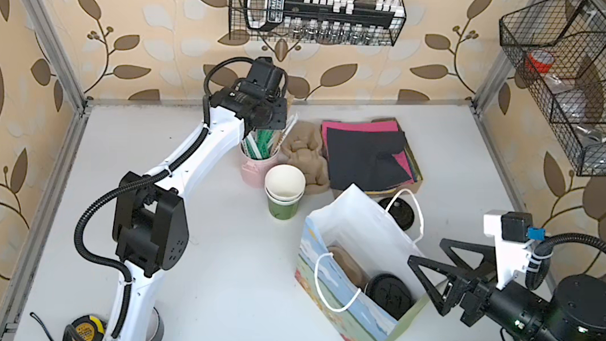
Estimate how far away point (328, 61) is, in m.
1.155
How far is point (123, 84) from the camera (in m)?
1.220
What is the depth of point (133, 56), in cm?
114.4
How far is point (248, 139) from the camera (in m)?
0.983
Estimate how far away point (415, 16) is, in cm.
104.2
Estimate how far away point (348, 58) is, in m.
1.150
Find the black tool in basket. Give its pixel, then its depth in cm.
(266, 5), 85.5 cm
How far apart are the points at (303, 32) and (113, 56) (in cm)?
54.7
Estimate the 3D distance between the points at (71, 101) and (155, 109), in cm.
25.2
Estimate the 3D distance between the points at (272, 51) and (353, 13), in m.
0.329
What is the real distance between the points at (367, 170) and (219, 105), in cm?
47.1
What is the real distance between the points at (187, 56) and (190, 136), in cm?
55.9
